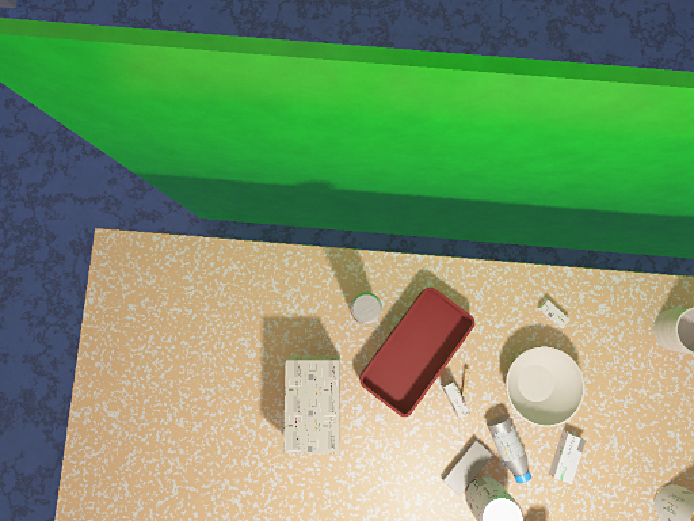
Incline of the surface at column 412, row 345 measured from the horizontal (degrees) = 0
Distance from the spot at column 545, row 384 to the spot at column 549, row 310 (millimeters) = 142
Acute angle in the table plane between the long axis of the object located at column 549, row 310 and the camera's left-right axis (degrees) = 44
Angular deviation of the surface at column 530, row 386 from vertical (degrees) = 90
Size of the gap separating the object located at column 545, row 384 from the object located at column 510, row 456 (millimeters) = 18
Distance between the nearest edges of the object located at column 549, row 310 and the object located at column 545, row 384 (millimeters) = 52
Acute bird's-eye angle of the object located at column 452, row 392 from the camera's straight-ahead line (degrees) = 27
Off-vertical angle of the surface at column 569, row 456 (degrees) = 89
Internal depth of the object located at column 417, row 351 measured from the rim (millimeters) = 34
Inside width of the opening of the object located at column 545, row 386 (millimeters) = 136
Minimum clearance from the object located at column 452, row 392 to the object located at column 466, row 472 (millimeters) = 52
